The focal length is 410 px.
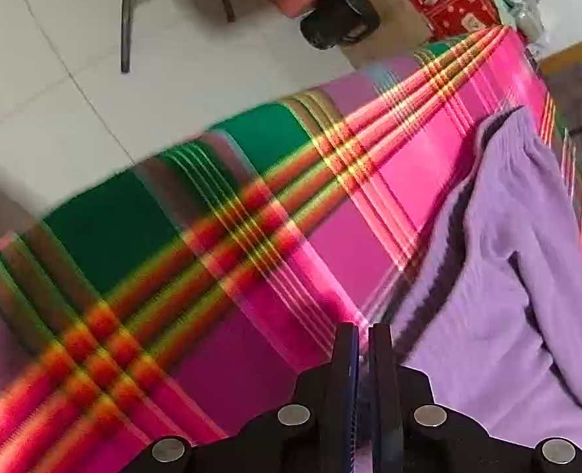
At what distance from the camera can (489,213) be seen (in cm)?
21.8

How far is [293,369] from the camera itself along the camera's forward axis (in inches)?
5.80

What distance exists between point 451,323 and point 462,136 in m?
0.160

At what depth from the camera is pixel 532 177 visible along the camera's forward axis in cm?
26.6

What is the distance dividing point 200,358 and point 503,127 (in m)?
0.243

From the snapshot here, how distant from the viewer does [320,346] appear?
157mm

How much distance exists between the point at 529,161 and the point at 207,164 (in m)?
0.246

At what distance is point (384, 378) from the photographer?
0.093 m

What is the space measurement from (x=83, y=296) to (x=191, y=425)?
0.172 feet

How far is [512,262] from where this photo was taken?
0.224 meters

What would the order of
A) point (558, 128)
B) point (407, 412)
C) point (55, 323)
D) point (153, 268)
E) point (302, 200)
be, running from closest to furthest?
point (407, 412)
point (55, 323)
point (153, 268)
point (302, 200)
point (558, 128)

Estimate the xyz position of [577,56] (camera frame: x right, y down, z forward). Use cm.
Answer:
(103.2, -68.1, 112.5)

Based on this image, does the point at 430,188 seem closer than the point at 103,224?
No

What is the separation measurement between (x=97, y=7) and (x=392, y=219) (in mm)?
994

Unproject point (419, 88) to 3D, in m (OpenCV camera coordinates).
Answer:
(0.084, -0.100, 0.251)

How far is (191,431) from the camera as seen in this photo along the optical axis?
0.119m

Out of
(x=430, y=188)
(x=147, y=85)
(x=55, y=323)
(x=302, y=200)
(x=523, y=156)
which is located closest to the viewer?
(x=55, y=323)

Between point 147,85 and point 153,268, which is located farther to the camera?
point 147,85

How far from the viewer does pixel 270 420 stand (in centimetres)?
8.1

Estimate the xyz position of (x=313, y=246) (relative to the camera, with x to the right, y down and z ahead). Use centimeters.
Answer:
(0.9, 0.4, 16.7)

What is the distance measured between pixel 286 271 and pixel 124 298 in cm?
6.3

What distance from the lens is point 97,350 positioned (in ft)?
0.361
